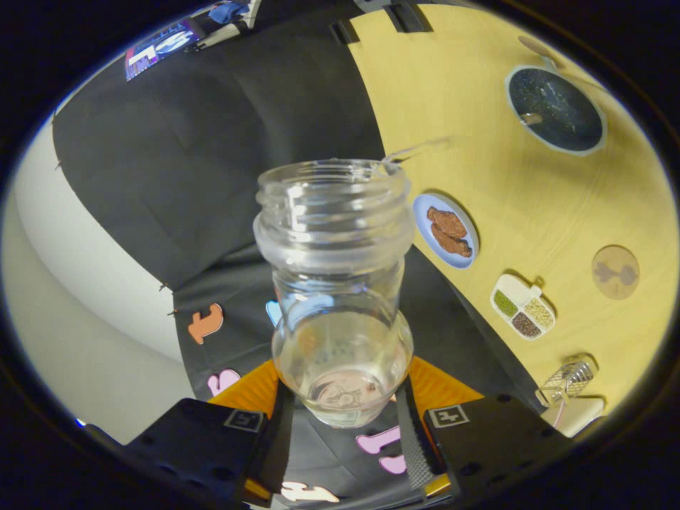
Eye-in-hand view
### Check which of the surface at (212, 207) and the surface at (528, 155) is farther from the camera.
The surface at (212, 207)

### Check which of the surface at (195, 198) and the surface at (401, 122) is farther from the camera.
The surface at (195, 198)

### Check which of the surface at (207, 175) and the surface at (319, 384) is farther from the camera.
The surface at (207, 175)

